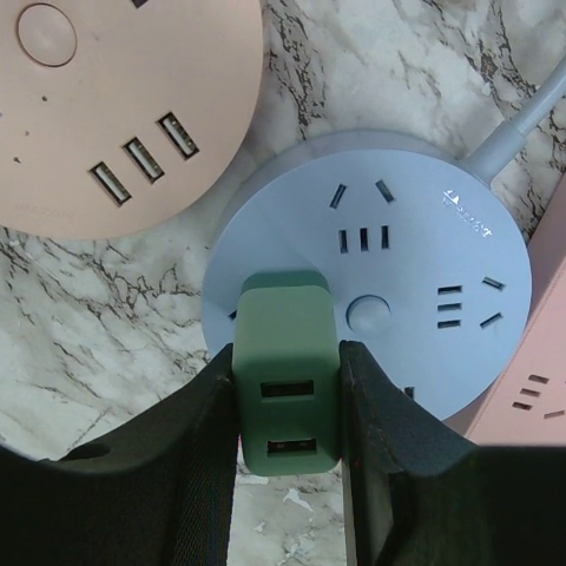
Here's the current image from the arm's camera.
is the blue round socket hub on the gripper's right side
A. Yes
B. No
A.
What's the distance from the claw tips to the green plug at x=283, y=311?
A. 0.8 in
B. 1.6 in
A.
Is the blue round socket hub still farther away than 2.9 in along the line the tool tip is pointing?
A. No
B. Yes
A.
